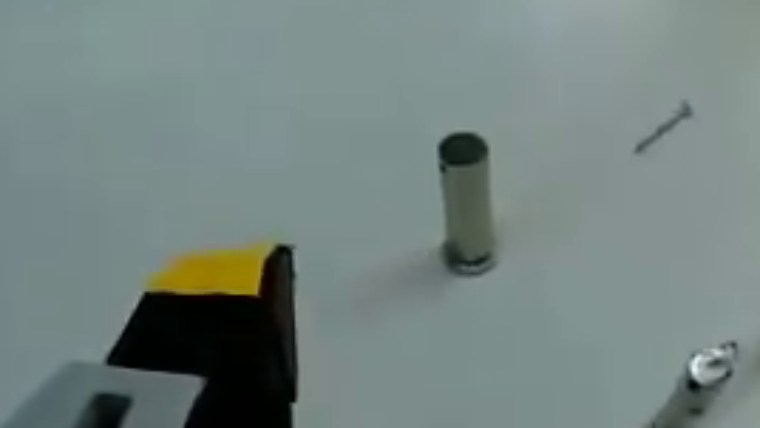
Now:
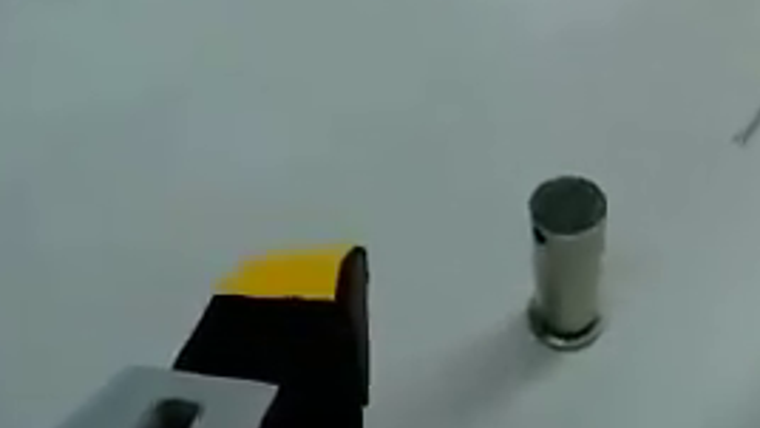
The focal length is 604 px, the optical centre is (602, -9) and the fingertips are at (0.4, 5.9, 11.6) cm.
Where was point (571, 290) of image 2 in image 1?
[467, 221]
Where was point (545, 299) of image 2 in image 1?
[451, 228]
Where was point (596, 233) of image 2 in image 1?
[481, 174]
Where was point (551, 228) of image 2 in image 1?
[449, 165]
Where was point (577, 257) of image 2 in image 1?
[471, 195]
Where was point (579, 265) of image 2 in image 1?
[474, 202]
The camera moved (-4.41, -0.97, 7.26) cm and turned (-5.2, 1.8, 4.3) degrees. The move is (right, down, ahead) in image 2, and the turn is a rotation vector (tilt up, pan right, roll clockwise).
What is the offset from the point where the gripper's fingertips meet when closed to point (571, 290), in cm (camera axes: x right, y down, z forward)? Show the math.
In image 1: (467, 221)
Lens distortion: noticeable, but triangulation still works here
Without the rotation = (467, 221) rotated by (5.2, -1.8, -4.3) degrees = (467, 171)
Shift in y = 171 - 290 = -119 px
Pixels from centre = 171 - (-9) = 180 px
Depth = (focal length * move down - pixels from centre * move ahead) / shift = (604 * (-0.97) - 180 * 7.26) / (-119) = (-585.88 - 1306.8) / (-119) = -1892.68 / (-119) = 15.9 cm
Right of the camera ≈ -0.9 cm
Down from the camera ≈ 8.6 cm
Offset = (right, down, depth) - fingertips = (-0.9, 8.6, 15.9) - (0.4, 5.9, 11.6) = (-1.3, 2.7, 4.3) cm
Between the fingers? no
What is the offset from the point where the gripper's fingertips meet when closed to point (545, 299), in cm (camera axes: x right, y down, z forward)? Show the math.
In image 1: (451, 228)
Lens distortion: noticeable, but triangulation still works here
Without the rotation = (451, 228) rotated by (5.2, -1.8, -4.3) degrees = (452, 179)
Shift in y = 179 - 299 = -120 px
Pixels from centre = 179 - (-9) = 188 px
Depth = (focal length * move down - pixels from centre * move ahead) / shift = (604 * (-0.97) - 188 * 7.26) / (-120) = (-585.88 - 1364.88) / (-120) = -1950.76 / (-120) = 16.3 cm
Right of the camera ≈ -1.7 cm
Down from the camera ≈ 9.2 cm
Offset = (right, down, depth) - fingertips = (-1.7, 9.2, 16.3) - (0.4, 5.9, 11.6) = (-2.1, 3.3, 4.7) cm
Between the fingers? no
